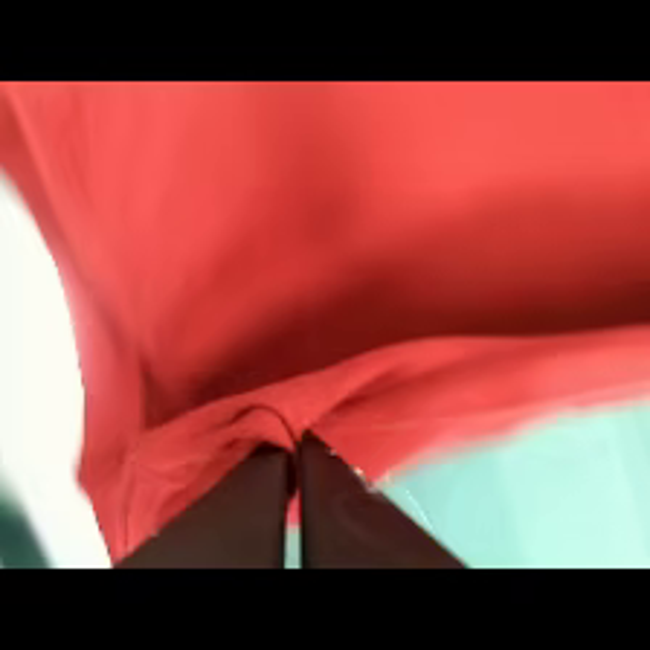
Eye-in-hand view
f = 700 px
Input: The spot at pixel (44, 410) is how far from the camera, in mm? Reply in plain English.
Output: About 298 mm from the camera.
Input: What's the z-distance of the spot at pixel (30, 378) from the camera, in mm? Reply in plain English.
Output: Maybe 296 mm.
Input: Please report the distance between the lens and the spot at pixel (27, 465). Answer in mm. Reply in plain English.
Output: The spot at pixel (27, 465) sits about 298 mm away.
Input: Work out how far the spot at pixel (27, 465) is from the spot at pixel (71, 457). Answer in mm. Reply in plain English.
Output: 19 mm or so.
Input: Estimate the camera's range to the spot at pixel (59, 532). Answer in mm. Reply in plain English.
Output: About 302 mm from the camera.
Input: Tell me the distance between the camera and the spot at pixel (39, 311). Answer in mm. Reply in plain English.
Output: I'd estimate 294 mm.
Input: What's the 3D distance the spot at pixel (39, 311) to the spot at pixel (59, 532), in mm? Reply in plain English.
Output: Looks like 96 mm.
